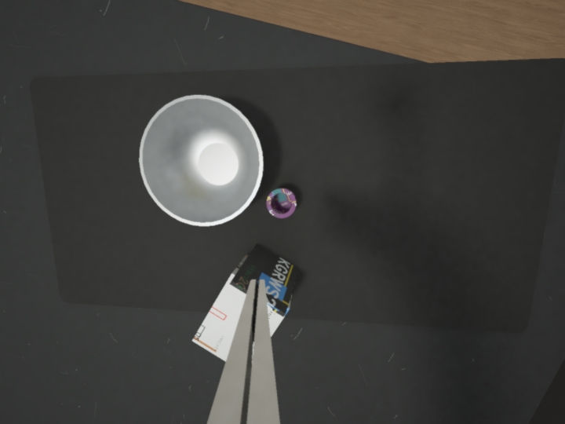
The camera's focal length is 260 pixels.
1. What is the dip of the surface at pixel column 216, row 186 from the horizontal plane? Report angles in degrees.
8
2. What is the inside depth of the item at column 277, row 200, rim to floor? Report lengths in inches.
0.9
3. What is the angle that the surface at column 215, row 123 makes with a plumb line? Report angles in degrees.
41
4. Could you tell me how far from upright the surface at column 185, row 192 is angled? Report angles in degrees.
36
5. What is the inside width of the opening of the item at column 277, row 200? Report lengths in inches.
0.9
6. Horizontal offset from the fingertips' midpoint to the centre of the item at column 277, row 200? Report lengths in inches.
1.0
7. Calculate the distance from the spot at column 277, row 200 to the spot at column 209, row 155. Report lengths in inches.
3.7
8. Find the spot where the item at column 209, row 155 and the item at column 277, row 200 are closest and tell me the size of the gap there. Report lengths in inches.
0.6
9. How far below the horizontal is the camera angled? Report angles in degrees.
79
